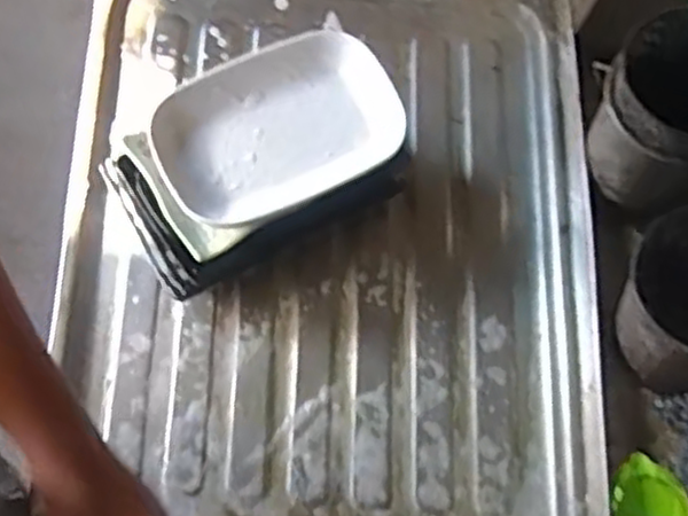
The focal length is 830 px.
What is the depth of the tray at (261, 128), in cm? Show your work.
Opposite edges: (164, 183), (391, 79)
Real size ≈ 23.2 cm
Apparent size = √((391 - 164)² + (183 - 79)²) = 250 px
Distance = focal length · real size / apparent size = 830 · 23.2 / 250 = 77.0 cm
